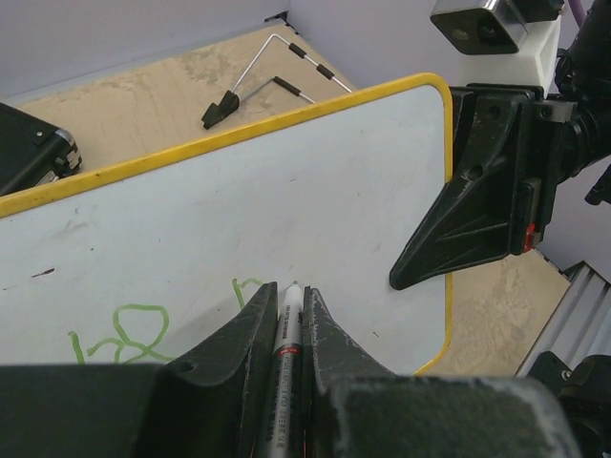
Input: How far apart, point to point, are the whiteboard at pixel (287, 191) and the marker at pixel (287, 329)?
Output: 7.7cm
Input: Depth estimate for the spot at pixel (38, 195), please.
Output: 13.3cm
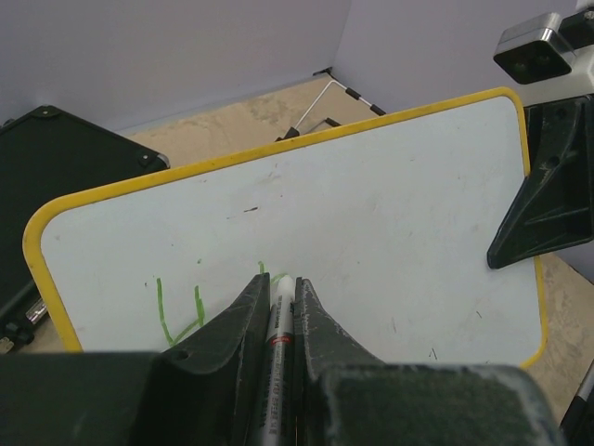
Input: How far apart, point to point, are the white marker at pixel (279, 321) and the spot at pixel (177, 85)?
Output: 60.9cm
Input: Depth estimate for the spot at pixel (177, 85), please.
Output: 62.2cm
